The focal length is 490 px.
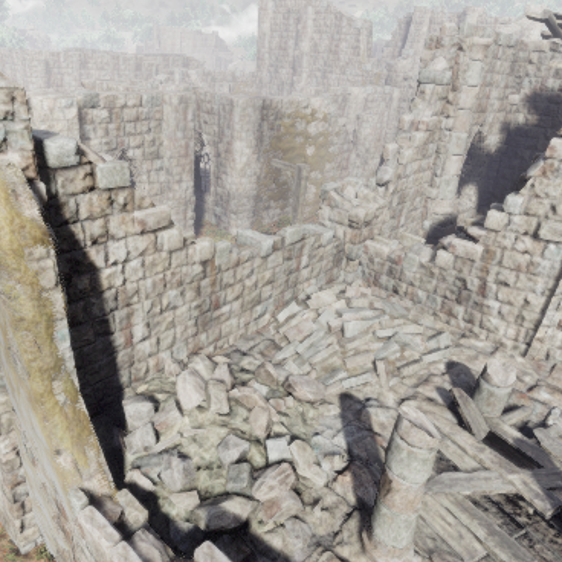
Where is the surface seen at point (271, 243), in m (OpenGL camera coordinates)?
(-0.25, 0.82, -10.83)

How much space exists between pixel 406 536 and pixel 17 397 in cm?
546

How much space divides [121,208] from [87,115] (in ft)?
34.0

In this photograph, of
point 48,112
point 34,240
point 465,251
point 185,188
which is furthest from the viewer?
point 185,188

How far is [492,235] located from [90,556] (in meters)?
10.1

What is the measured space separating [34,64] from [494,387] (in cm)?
3801

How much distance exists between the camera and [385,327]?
11247 millimetres

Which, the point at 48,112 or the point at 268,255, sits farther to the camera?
the point at 48,112

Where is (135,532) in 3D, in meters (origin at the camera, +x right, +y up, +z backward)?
(-1.85, -3.17, -5.96)

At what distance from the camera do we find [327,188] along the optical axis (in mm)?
13509

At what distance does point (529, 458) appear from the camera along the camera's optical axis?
836 cm

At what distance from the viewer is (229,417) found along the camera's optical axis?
8049 mm

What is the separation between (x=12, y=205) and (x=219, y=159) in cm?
1788

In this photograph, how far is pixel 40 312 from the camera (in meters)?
5.66

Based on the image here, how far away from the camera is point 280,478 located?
696cm

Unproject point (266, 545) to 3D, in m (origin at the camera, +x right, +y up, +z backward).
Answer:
(-0.21, -3.63, -6.56)

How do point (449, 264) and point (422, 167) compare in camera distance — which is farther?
point (422, 167)

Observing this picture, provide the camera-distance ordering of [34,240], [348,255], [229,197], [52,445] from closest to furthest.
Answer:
1. [34,240]
2. [52,445]
3. [348,255]
4. [229,197]

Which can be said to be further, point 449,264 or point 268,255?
point 449,264

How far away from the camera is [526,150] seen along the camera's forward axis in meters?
19.7

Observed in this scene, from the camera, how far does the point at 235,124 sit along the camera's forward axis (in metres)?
21.3

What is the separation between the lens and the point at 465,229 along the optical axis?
40.1 ft

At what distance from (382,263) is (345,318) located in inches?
121
